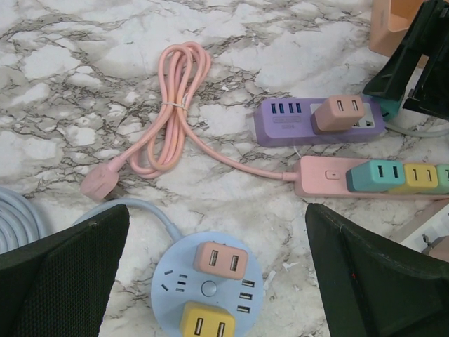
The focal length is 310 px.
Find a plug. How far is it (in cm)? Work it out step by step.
Position in the image: (219, 259)
Edges: (196, 254), (246, 266)
Apparent span = √((246 − 196)² + (266 − 254)²) = 51 px
Actual span ≈ 4.3 cm
Depth = focal length × actual span ÷ apparent span = 310 × 4.3 ÷ 51 = 26.1 cm
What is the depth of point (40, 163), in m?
0.311
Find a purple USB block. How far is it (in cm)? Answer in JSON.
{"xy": [284, 128], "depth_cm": 34.6}
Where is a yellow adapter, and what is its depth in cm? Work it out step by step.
Position in the image: (208, 321)
Edges: (182, 319), (234, 319)
Apparent span = 234 − 182 = 52 px
Actual span ≈ 4.2 cm
Depth = focal length × actual span ÷ apparent span = 310 × 4.2 ÷ 52 = 25.0 cm
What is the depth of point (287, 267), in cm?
33.8
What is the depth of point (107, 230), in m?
0.122
